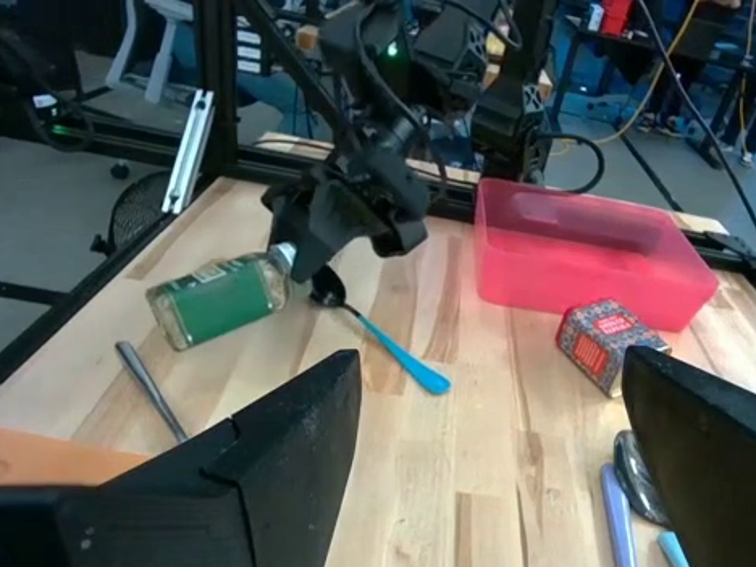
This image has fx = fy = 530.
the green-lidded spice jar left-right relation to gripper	left
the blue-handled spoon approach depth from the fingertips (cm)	36.1
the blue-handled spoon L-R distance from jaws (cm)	12.7 to the left
